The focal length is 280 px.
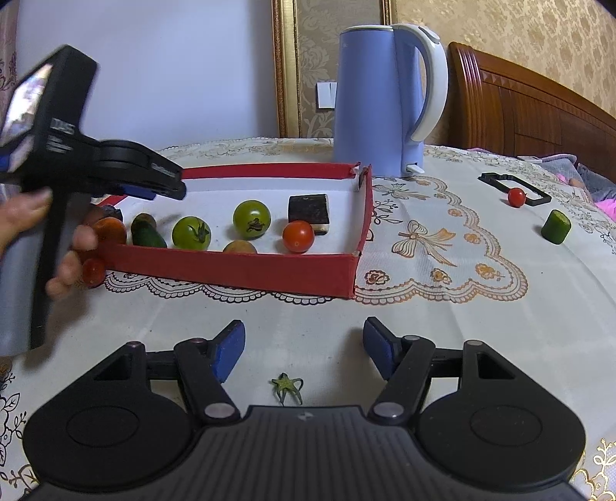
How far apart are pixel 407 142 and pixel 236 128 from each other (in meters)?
0.761

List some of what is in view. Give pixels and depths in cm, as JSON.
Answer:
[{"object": "dark block", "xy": [309, 213], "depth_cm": 24.3}, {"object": "blue kettle", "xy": [379, 100], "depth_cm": 34.6}, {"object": "red tomato", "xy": [92, 271], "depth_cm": 20.6}, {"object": "green stem", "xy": [287, 386], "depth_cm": 13.8}, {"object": "red tray", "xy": [239, 270], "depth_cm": 19.2}]

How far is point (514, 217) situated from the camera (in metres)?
0.289

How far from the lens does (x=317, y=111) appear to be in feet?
2.825

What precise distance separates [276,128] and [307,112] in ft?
0.492

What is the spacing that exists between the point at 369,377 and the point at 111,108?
4.031 feet

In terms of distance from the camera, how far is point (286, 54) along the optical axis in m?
0.737

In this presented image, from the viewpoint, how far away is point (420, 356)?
0.265 ft

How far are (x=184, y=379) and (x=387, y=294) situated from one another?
15.5 centimetres

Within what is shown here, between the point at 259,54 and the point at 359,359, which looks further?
the point at 259,54

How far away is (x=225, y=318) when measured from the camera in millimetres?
183

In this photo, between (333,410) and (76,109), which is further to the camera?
(76,109)

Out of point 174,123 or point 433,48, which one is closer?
point 433,48

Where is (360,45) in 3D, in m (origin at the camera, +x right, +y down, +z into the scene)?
(0.079, -0.293, 0.317)

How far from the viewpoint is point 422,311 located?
178 millimetres

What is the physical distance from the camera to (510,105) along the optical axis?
2.607ft

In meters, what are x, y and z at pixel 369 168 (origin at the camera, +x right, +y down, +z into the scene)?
(0.072, -0.098, 0.305)

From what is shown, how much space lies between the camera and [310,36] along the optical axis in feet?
2.369
